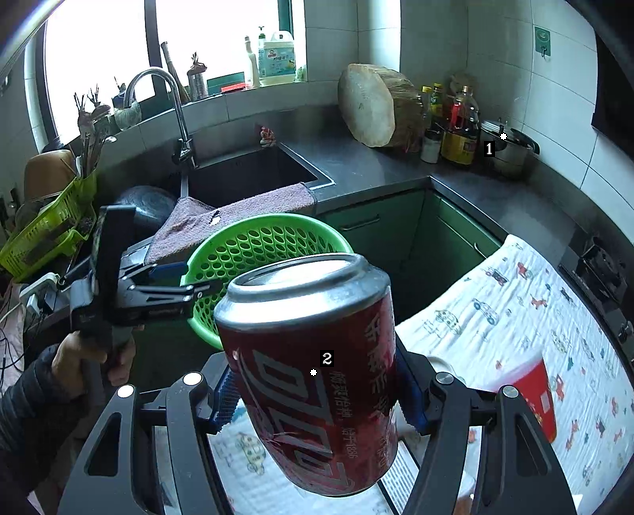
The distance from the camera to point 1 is 54.5 cm.
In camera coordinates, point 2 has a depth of 6.7 cm.
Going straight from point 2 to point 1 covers 92.4 cm.
